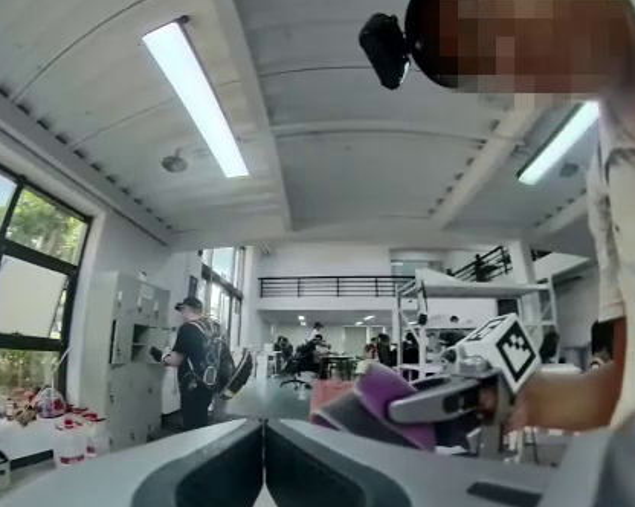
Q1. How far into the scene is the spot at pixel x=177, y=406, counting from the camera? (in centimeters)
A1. 217.4

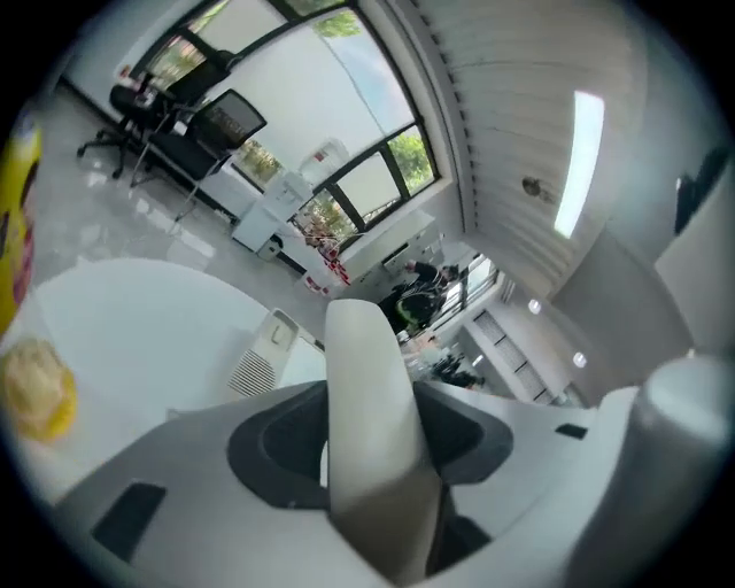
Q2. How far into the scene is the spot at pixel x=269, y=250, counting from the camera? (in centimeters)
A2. 160.9

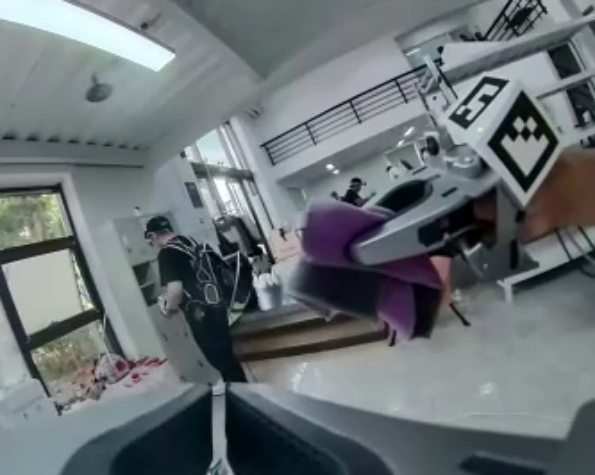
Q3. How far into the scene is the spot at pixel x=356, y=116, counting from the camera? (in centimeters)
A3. 741.1

